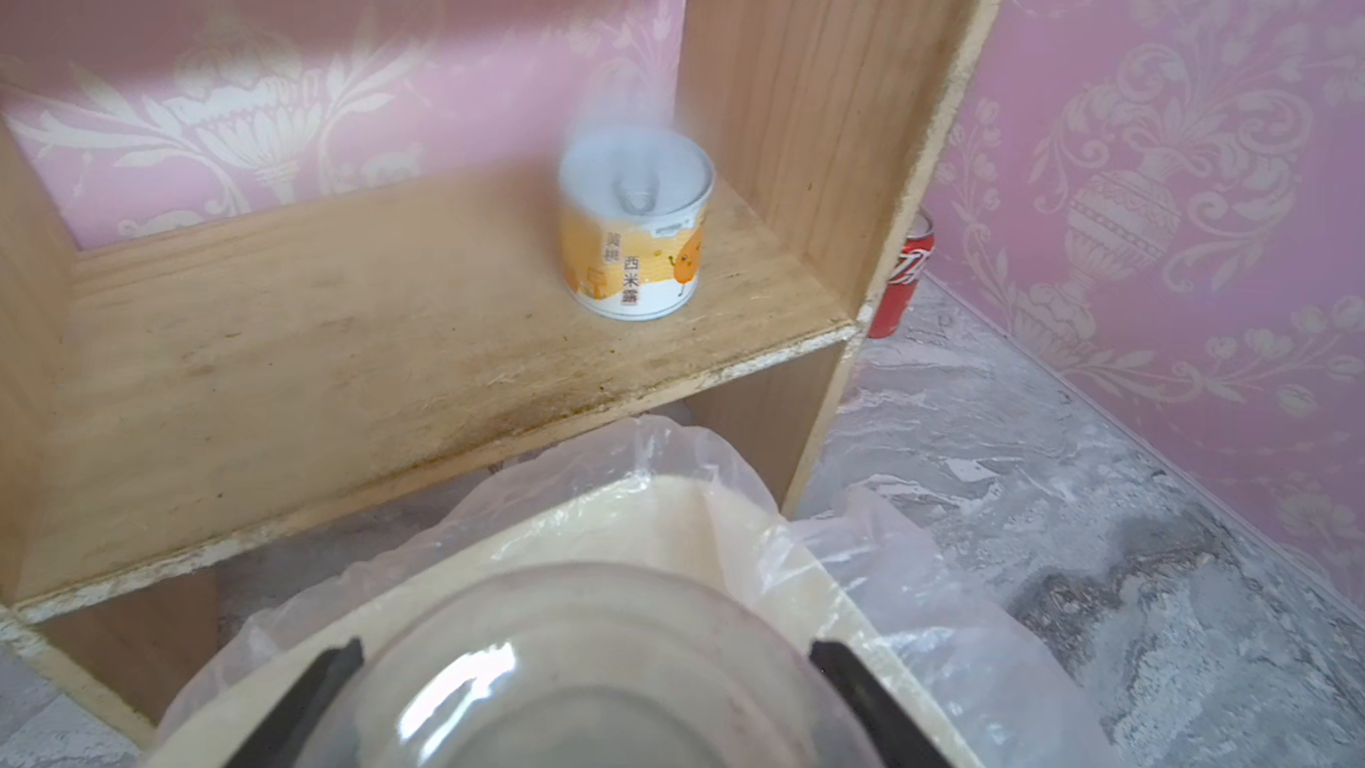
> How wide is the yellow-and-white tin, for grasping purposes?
Looks like 0.067 m.
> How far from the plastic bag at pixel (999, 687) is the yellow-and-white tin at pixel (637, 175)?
~0.227 m
